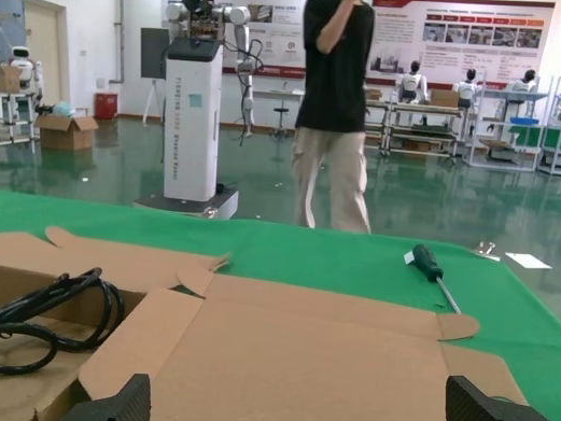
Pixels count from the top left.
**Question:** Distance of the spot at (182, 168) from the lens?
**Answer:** approximately 256.1cm

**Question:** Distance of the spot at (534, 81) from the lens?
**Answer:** approximately 592.2cm

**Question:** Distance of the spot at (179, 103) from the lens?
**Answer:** approximately 245.6cm

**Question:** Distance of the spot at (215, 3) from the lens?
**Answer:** approximately 257.2cm

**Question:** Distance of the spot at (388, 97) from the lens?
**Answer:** approximately 652.4cm

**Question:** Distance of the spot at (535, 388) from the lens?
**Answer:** approximately 43.4cm

